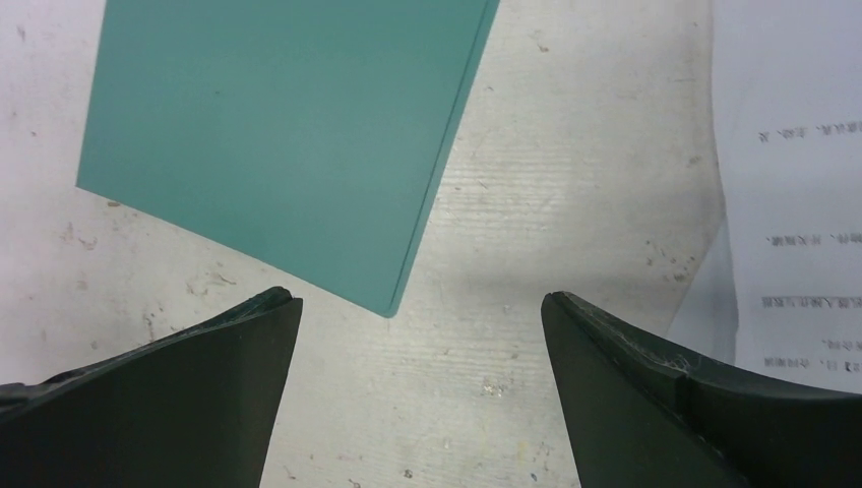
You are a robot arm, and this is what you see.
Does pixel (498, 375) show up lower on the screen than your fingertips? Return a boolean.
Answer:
True.
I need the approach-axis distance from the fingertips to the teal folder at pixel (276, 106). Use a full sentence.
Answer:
To be level with the teal folder at pixel (276, 106), the gripper must still advance 14.7 cm.
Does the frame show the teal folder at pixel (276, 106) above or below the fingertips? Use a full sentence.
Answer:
The teal folder at pixel (276, 106) appears above the fingertips in the frame.
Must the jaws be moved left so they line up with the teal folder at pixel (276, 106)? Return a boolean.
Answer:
True
